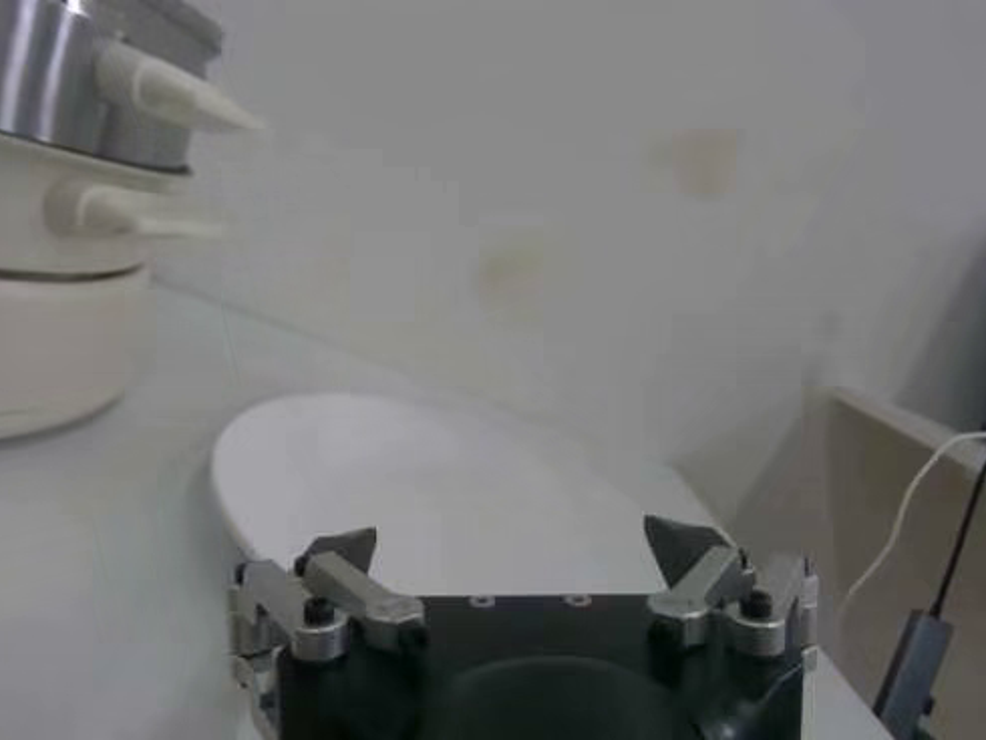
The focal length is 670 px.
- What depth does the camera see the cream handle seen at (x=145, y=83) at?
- I'd estimate 28.1 centimeters.
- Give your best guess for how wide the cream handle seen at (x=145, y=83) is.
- 2.3 centimeters or so.
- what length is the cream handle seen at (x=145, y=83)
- 7.2 centimeters, roughly.
